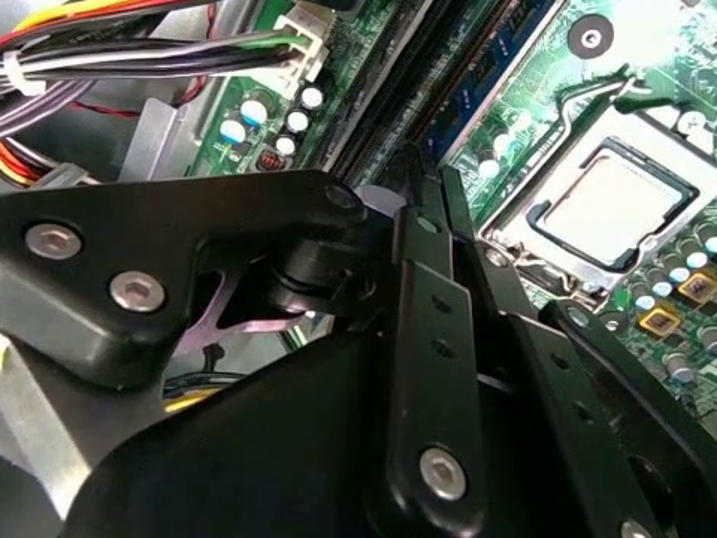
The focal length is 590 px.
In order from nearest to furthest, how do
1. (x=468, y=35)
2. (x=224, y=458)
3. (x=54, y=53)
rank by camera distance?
1. (x=224, y=458)
2. (x=54, y=53)
3. (x=468, y=35)

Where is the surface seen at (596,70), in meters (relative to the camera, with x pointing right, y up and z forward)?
(0.066, 0.054, 0.157)

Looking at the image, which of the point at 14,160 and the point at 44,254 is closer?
the point at 44,254

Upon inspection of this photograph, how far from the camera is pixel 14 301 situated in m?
0.07

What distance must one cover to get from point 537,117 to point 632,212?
4.3 cm

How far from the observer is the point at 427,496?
64mm

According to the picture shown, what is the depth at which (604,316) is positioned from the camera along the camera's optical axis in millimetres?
210

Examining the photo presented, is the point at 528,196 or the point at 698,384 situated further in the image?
the point at 698,384

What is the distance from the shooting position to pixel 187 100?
0.19 m

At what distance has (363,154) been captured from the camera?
179 millimetres

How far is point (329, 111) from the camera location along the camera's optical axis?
168 millimetres

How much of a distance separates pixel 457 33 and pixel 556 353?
9.4 centimetres

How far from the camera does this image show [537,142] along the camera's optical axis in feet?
0.56

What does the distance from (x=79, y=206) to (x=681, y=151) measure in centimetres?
15.7

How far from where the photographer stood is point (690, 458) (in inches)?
3.87

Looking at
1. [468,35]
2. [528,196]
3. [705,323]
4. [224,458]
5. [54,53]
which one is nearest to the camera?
[224,458]

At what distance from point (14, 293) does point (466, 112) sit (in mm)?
130

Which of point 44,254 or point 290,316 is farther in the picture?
point 290,316

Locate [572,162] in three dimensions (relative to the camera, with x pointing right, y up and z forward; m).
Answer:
(0.063, 0.031, 0.171)

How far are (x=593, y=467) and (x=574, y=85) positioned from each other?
0.12 meters

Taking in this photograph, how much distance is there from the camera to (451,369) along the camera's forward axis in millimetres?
84

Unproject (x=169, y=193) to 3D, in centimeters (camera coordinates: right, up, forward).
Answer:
(-3.0, 1.2, 9.5)

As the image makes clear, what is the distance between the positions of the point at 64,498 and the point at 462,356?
54mm
